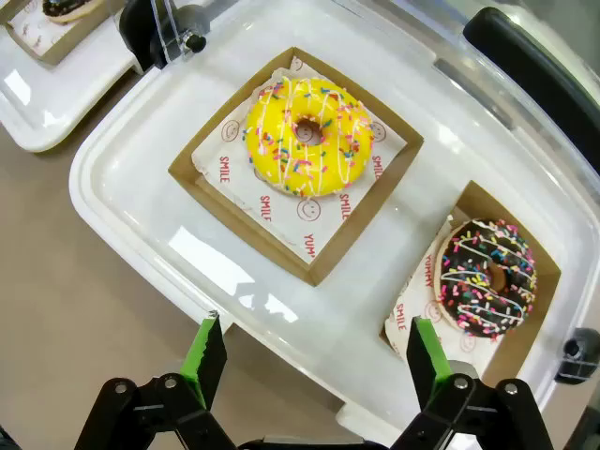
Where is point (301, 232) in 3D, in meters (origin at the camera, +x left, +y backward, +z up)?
(0.000, -0.249, 0.001)

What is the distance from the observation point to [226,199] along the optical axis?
0.244 metres

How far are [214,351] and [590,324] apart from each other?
35.0cm

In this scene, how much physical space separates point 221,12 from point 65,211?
220 mm

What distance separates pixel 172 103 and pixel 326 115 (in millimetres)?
125

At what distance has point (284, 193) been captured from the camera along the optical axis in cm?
25.2

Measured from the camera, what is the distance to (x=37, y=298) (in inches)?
8.83

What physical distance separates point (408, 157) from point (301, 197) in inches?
3.40

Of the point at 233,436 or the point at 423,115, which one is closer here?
the point at 233,436

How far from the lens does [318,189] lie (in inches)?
9.14

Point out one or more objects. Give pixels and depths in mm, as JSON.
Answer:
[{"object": "yellow sprinkled donut", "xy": [307, 136], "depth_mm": 252}, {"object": "chocolate sprinkled donut", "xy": [486, 277], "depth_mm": 225}]

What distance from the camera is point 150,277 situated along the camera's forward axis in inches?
8.42

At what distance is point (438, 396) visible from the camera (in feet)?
0.275

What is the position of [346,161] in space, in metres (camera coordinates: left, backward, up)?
(-0.031, -0.229, 0.049)

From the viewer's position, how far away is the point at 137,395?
0.283 feet

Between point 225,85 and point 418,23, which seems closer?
point 225,85

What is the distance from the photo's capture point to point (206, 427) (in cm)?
7.4

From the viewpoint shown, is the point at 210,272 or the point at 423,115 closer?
the point at 210,272
